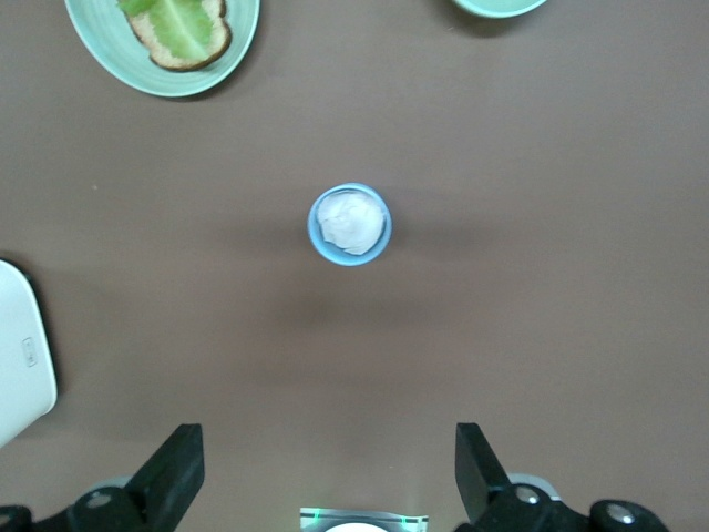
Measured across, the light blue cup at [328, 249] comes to 8.5 cm.
